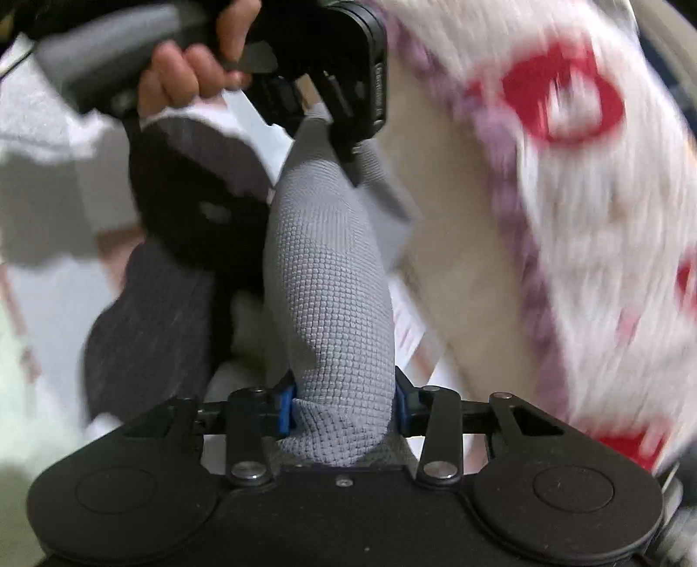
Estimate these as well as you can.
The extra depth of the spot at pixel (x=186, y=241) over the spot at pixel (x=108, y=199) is 1.6 inches.
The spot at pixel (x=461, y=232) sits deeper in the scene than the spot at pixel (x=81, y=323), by 11.7 inches.
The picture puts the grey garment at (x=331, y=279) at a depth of 4.9 inches.
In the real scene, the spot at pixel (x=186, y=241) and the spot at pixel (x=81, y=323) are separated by 3.7 inches, point to point.
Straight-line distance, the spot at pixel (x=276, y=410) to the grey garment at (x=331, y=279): 2.1 inches.
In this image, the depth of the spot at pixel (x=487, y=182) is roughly 15.2 inches.
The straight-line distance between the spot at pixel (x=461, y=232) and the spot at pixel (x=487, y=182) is 3.2 inches.
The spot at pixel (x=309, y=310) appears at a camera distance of 4.6 inches.
